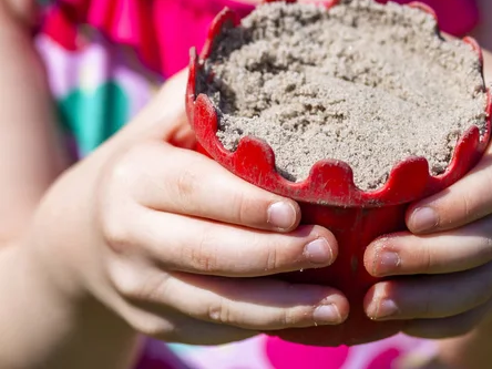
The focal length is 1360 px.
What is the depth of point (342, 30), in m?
0.45
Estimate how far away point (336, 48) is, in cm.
44.4
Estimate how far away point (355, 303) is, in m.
0.41
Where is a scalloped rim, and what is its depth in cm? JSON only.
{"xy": [326, 170], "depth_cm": 37.3}
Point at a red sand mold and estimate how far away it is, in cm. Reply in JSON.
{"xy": [339, 121], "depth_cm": 41.2}
